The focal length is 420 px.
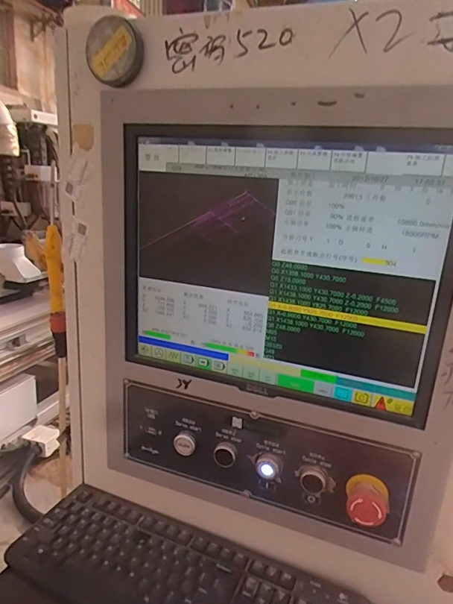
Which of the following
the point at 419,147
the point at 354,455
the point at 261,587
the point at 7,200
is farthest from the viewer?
the point at 7,200

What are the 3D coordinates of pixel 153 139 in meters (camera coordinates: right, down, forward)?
(-0.082, -0.182, 0.471)

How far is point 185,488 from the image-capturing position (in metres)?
0.567

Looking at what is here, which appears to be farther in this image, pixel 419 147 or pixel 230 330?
pixel 230 330

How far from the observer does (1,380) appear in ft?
6.815

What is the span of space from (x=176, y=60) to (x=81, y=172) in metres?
0.178

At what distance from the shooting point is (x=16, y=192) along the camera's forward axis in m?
2.250

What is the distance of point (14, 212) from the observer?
7.713 ft

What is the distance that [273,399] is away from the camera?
49.4 cm

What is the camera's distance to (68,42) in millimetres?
500

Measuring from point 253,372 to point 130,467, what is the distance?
0.801 feet

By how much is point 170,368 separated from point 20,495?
6.293 ft

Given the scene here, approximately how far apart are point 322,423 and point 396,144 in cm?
30.5

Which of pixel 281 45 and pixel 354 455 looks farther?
pixel 354 455

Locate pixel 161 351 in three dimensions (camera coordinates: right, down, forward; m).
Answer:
(-0.085, 0.064, 0.544)

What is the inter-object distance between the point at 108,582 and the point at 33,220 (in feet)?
7.588

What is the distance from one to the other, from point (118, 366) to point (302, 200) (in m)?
0.321

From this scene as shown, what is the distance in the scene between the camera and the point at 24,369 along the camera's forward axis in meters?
2.233

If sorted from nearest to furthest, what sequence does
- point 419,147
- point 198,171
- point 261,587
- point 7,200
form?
1. point 419,147
2. point 198,171
3. point 261,587
4. point 7,200

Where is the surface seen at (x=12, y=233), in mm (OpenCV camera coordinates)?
(-1294, -416, 2532)

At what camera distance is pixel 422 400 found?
433 millimetres

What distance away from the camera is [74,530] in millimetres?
568

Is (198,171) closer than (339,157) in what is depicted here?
No
